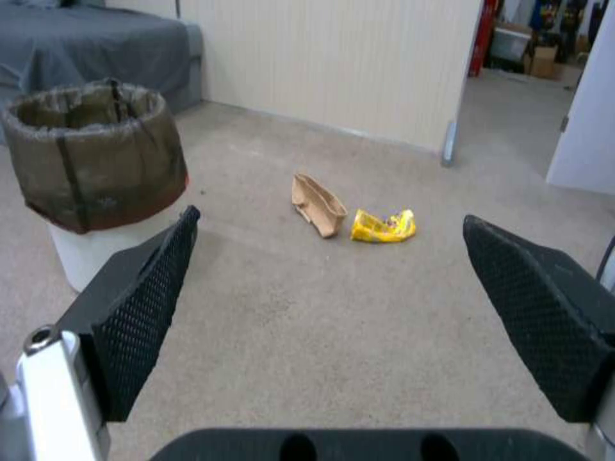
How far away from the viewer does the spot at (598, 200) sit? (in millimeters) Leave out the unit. 1174
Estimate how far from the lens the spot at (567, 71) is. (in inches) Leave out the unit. 147.2
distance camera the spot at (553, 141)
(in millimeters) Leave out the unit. 1688
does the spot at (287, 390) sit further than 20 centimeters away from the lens yes
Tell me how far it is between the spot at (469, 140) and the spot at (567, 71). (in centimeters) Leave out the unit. 334.0
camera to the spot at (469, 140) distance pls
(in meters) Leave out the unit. 1.577
